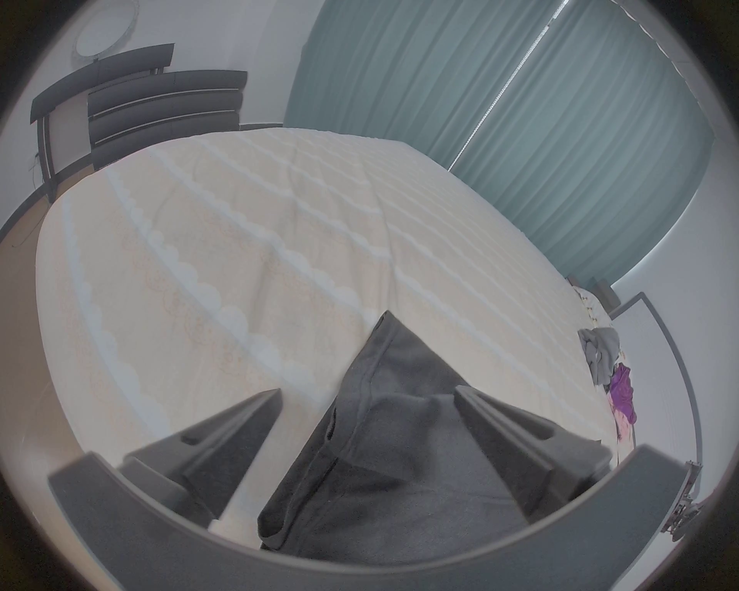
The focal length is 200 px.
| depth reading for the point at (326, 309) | 6.2 inches. |
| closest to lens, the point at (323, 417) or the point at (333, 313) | The point at (323, 417). |
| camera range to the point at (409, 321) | 7.4 inches. |
